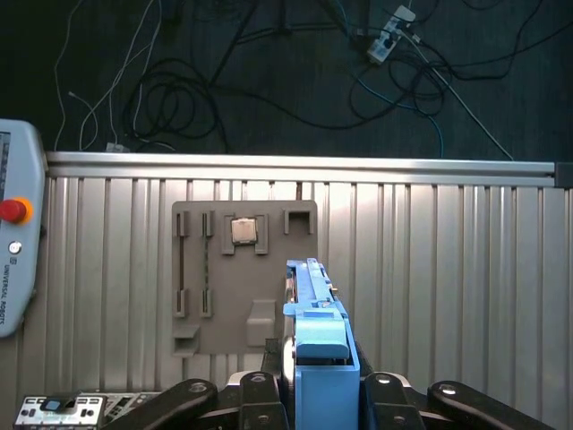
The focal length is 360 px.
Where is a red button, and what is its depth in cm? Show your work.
Location: (12, 210)
Edges: (13, 200), (13, 222)
Apparent size = 222 - 200 = 22 px
Real size ≈ 2.9 cm
Distance = focal length · real size / apparent size = 360 · 2.9 / 22 = 47.5 cm
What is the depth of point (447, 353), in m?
0.513
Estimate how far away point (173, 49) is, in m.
1.355
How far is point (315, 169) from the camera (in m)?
0.518
